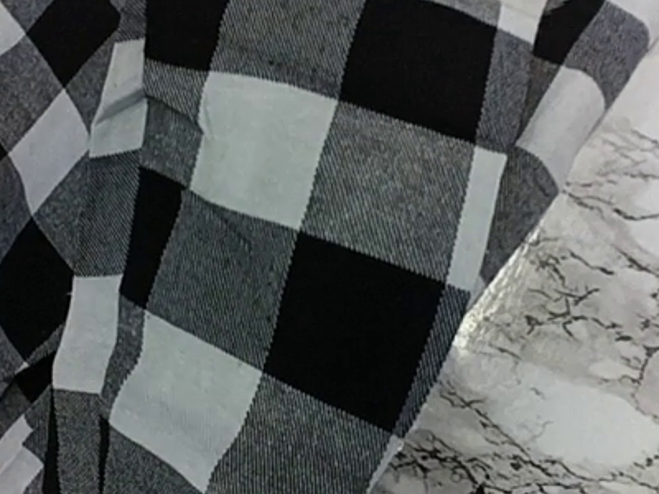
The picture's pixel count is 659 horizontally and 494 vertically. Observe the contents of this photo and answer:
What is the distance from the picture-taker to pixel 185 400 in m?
0.154

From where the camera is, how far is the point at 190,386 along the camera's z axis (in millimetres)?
155

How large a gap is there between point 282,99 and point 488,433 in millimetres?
117

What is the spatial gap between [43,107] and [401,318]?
0.160 meters

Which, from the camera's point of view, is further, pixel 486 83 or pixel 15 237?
pixel 15 237

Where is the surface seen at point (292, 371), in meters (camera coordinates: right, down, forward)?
(-0.010, 0.033, 0.148)

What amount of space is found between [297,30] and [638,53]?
0.113 metres

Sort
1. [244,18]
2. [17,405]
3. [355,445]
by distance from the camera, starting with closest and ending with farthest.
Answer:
[355,445] → [244,18] → [17,405]

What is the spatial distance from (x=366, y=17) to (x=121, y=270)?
108 millimetres

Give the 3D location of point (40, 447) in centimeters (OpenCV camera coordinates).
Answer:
(-10.2, 7.1, 17.4)

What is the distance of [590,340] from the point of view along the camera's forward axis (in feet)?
0.541

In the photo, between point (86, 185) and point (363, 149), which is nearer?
point (363, 149)

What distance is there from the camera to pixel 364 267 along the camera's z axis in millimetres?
145

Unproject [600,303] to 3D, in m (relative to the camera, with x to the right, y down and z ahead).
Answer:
(0.086, 0.018, 0.167)

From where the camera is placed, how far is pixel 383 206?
0.480 feet

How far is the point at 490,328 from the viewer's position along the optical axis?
0.563 feet

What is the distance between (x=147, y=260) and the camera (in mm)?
166

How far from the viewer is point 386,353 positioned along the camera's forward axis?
0.141 meters

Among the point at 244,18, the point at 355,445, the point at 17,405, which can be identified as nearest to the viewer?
the point at 355,445

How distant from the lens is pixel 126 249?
0.563 ft

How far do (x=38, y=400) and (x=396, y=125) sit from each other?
153 mm

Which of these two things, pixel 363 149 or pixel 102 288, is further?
pixel 102 288

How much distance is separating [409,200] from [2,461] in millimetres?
170
